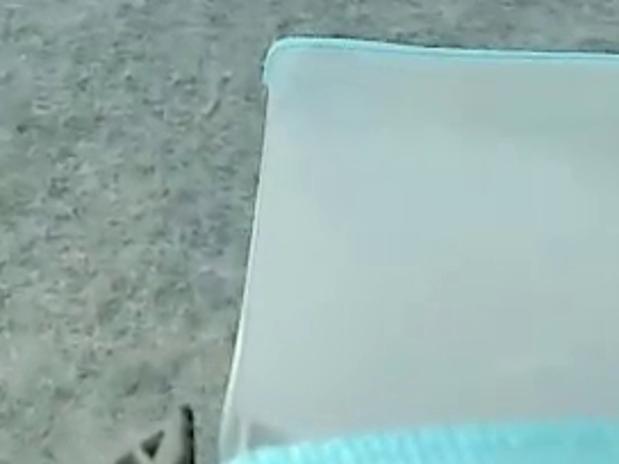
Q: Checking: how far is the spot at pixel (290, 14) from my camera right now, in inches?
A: 11.5in
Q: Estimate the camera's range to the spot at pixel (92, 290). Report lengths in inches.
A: 9.1in
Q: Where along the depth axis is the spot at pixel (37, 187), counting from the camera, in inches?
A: 10.0in
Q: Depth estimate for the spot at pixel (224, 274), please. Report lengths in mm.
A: 232mm
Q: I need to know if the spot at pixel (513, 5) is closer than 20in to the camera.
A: Yes
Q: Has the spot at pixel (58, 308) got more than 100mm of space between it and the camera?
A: Yes
